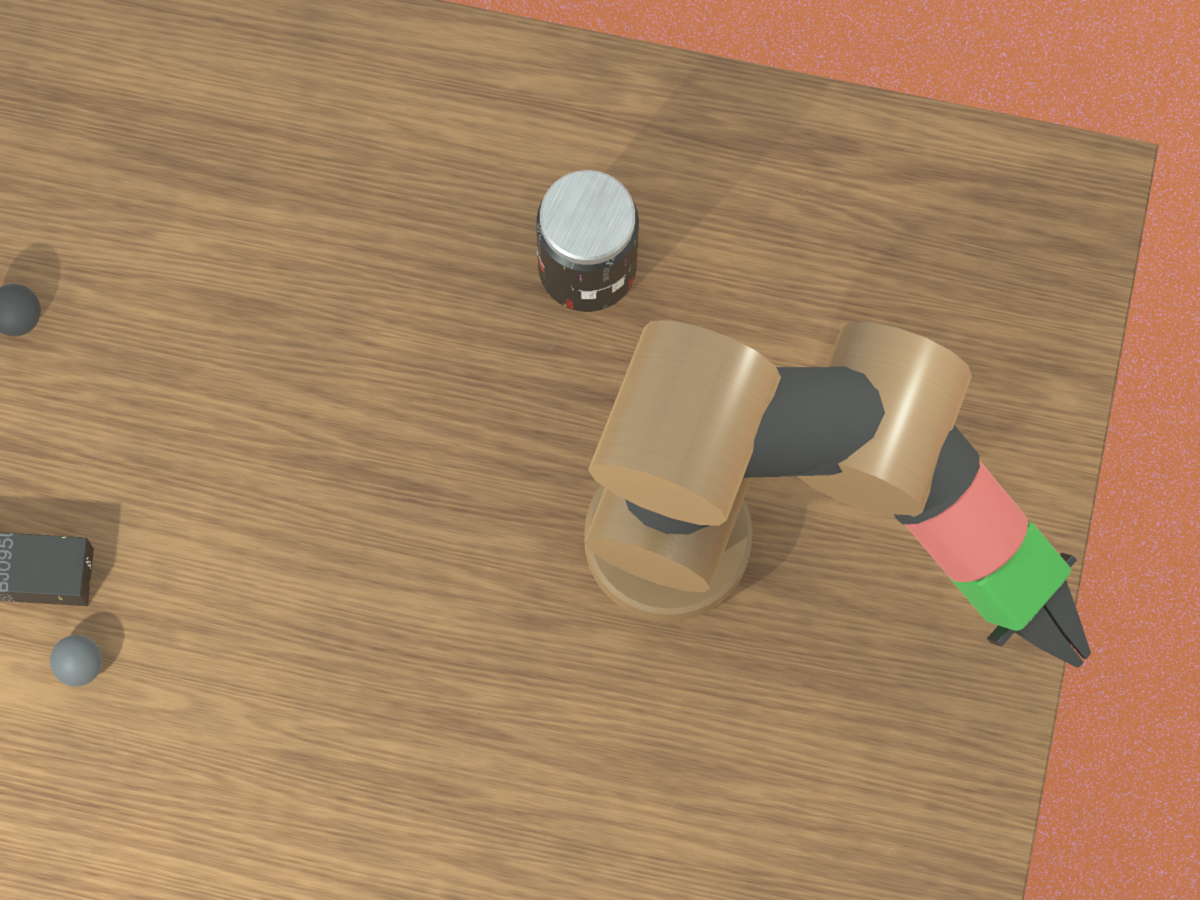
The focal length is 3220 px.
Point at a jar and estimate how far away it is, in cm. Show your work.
Position in the image: (587, 241)
Opposite edges: (537, 241), (637, 241)
Apparent span = 637 − 537 = 100 px
Actual span ≈ 7.8 cm
Depth = focal length × actual span / apparent span = 3220 × 7.8 / 100 = 251.2 cm
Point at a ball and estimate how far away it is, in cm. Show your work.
Position in the image: (18, 310)
Opposite edges: (20, 285), (20, 335)
Apparent span = 335 − 285 = 50 px
Actual span ≈ 4.0 cm
Depth = focal length × actual span / apparent span = 3220 × 4.0 / 50 = 257.6 cm
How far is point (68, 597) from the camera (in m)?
2.52
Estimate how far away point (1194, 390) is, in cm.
355.5
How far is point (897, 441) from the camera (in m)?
2.28
